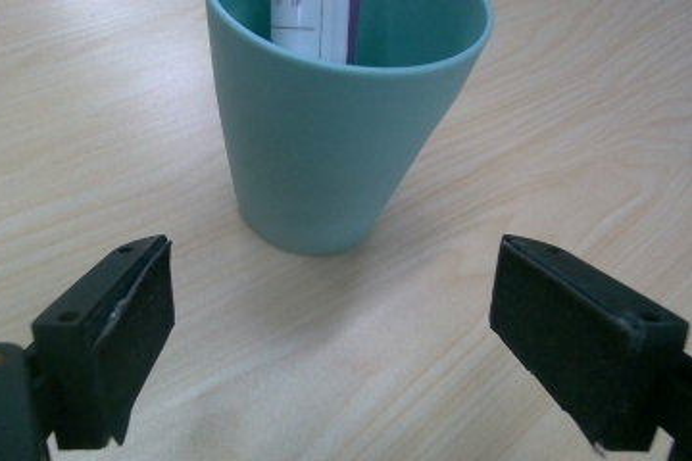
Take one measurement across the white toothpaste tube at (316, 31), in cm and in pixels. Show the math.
Actual size ~ 2.9 cm
Edges: (271, 31), (354, 31)
Size in pixels = 354 - 271 = 83 px
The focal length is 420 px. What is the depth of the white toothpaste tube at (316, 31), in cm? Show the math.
Depth = focal length * actual size / size in pixels = 420 * 2.9 / 83 = 14.7 cm
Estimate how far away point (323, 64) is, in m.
0.101
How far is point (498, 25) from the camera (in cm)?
32.0
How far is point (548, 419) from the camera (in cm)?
15.9
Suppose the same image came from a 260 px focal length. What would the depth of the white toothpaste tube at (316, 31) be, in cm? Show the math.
Depth = focal length * actual size / size in pixels = 260 * 2.9 / 83 = 9.1 cm
